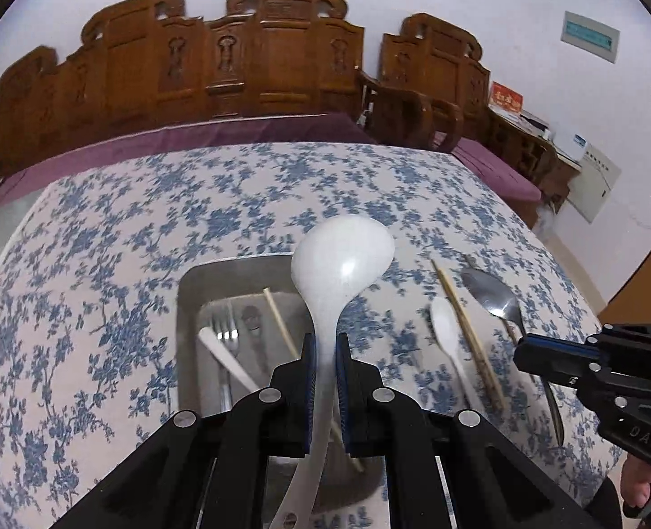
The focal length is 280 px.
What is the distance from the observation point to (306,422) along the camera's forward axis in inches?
2.81

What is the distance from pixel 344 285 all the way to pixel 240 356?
0.150 meters

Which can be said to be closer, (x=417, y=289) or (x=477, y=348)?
(x=477, y=348)

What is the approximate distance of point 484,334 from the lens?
10.95 inches

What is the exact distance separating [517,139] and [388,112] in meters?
0.804

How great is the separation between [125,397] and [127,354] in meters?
0.044

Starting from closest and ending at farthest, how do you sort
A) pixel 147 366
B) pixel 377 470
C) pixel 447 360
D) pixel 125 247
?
1. pixel 377 470
2. pixel 147 366
3. pixel 447 360
4. pixel 125 247

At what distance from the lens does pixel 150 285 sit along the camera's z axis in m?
0.261

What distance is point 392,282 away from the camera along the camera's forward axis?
1.036 ft

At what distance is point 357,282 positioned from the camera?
0.126m

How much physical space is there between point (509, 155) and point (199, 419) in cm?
159.5

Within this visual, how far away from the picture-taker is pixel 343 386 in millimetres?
86

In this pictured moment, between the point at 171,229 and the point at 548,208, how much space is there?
74.85 inches

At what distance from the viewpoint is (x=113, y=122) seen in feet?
2.668

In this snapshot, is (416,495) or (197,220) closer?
(416,495)

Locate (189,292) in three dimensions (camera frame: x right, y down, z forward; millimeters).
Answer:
(-120, 24, 222)

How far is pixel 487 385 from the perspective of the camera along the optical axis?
0.232m

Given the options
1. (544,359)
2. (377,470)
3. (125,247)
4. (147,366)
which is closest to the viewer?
(544,359)

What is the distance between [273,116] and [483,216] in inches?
36.28

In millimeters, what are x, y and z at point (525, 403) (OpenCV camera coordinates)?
(221, 151, 217)

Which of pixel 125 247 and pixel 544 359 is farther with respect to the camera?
pixel 125 247

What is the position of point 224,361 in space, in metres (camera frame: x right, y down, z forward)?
(-0.084, 0.080, 0.210)

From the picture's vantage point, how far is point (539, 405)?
0.215m
